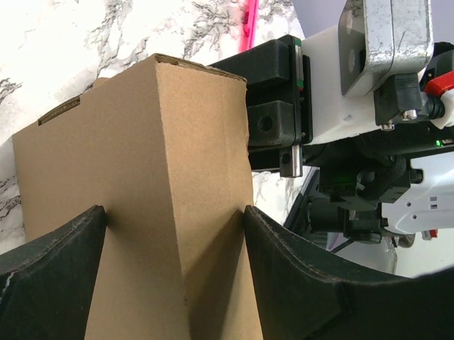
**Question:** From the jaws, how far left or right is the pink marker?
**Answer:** Right 102 millimeters.

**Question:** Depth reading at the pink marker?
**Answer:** 478 millimeters.

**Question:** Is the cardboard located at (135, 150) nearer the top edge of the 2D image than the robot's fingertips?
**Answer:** Yes.

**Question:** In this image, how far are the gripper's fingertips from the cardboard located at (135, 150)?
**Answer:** 40 millimeters.

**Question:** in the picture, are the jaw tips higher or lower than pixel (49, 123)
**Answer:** Lower.

